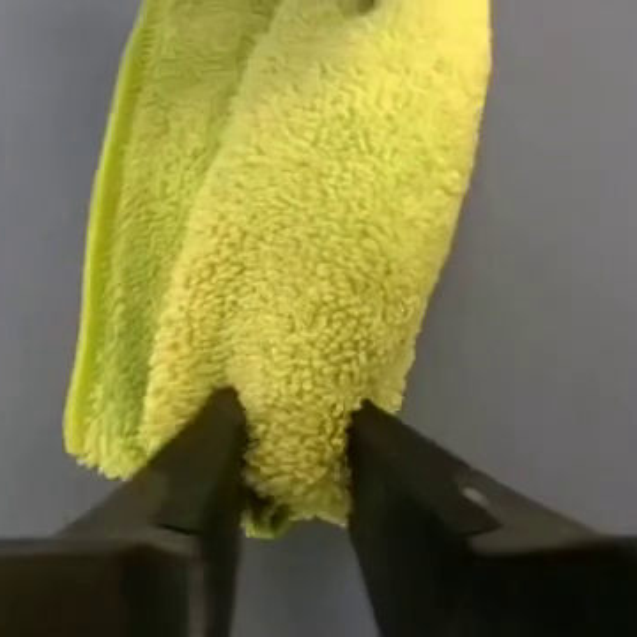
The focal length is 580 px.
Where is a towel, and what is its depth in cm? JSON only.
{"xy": [292, 130], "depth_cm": 10.8}
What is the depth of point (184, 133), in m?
0.13
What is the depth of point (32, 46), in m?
0.16
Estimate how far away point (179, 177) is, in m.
0.12
